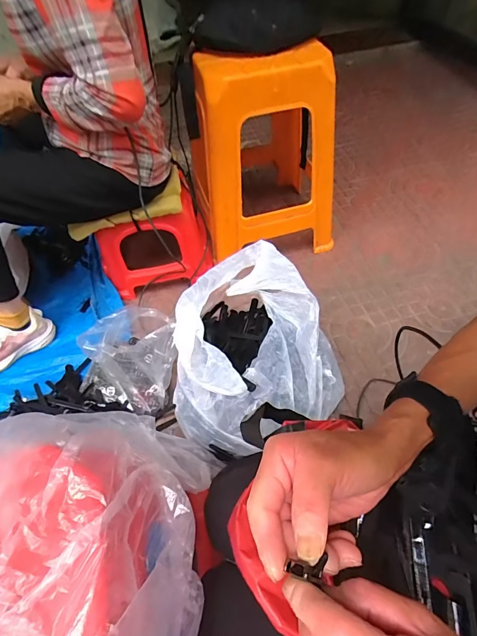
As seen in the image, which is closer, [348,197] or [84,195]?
[84,195]

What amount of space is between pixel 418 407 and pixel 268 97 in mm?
756

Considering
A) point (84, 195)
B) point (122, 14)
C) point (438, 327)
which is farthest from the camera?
point (438, 327)

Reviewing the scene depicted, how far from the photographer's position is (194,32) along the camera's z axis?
2.660 ft

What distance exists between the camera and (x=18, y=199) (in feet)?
2.446

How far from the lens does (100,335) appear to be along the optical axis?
2.438 ft

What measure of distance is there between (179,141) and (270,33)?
33.8 centimetres

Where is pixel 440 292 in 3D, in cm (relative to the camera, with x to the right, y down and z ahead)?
(56.9, -6.5, 101.2)

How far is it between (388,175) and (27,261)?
1.211m

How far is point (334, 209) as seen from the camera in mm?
1253

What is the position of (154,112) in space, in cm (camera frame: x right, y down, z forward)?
(-16.4, -39.6, 77.2)

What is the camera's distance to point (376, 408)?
2.601ft

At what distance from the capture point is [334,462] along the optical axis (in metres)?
0.200

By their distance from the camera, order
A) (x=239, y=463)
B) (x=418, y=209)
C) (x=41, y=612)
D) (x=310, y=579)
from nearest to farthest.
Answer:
(x=310, y=579)
(x=41, y=612)
(x=239, y=463)
(x=418, y=209)

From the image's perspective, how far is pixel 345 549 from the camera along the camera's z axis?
0.188m

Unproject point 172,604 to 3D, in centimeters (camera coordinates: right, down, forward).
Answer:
(-5.0, 21.5, 25.1)

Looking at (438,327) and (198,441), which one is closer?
(198,441)

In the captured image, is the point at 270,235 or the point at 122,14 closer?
the point at 122,14

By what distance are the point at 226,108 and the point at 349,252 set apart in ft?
1.793

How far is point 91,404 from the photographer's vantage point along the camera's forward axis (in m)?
0.783

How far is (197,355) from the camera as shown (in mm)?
682

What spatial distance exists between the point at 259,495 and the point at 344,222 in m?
1.159

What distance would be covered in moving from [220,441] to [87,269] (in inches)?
28.02
